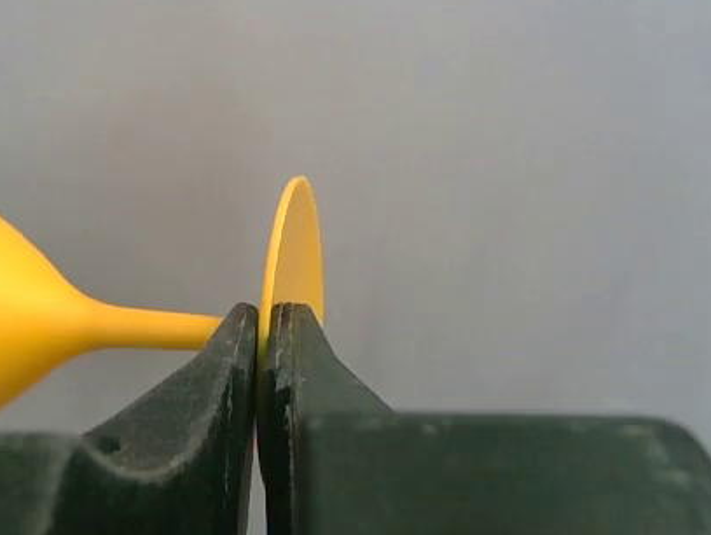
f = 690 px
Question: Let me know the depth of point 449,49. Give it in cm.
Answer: 23.9 centimetres

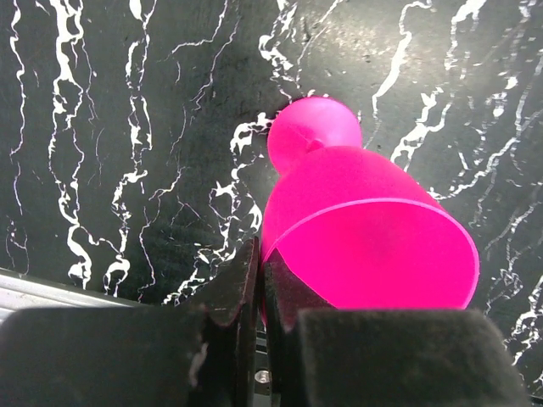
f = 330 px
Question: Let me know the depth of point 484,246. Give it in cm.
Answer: 31.2 centimetres

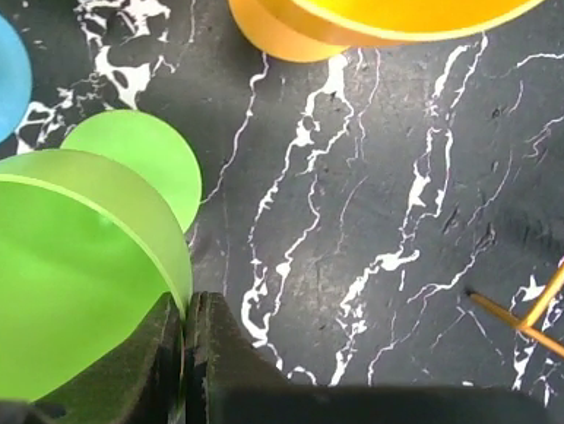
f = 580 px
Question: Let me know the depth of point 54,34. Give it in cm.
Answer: 26.7 centimetres

